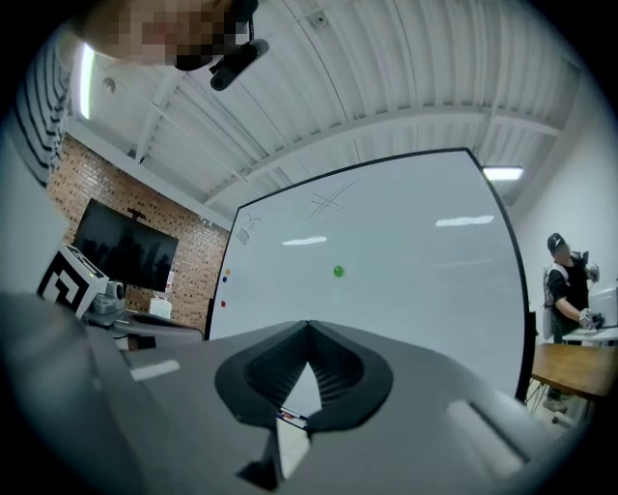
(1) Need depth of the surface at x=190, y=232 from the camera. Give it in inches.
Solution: I'd estimate 83.8in.
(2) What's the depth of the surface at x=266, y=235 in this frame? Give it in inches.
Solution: 25.2in, roughly.
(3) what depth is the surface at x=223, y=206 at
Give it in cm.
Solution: I'd estimate 254.2cm.
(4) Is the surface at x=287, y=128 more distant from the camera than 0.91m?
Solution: Yes.
